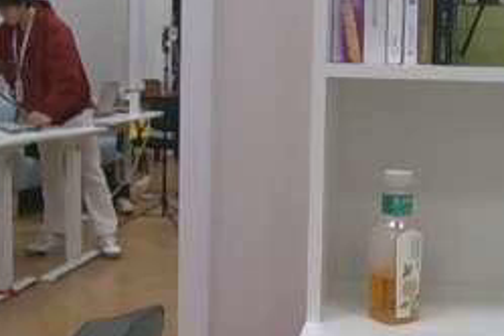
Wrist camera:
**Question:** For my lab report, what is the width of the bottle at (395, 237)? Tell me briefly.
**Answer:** 70 mm or so.

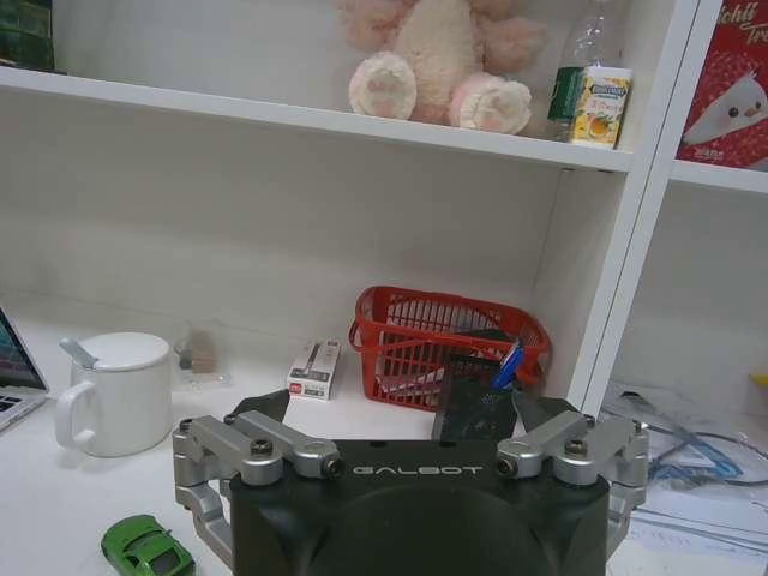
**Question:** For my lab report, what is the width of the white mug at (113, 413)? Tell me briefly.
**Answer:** 95 mm or so.

